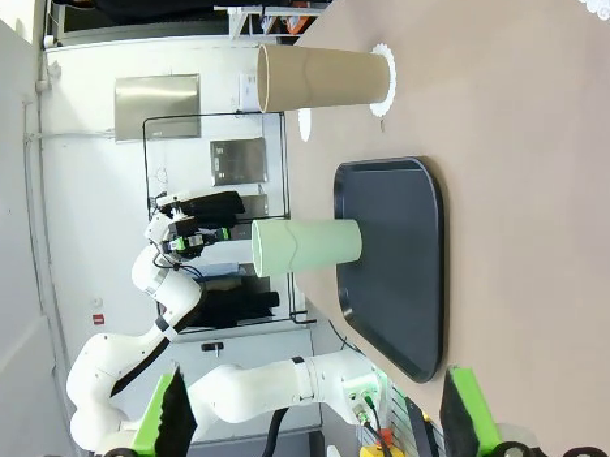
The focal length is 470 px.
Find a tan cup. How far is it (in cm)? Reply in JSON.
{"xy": [299, 78], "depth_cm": 53.3}
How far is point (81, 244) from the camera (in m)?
3.964
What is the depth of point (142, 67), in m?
3.956
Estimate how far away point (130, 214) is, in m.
4.054
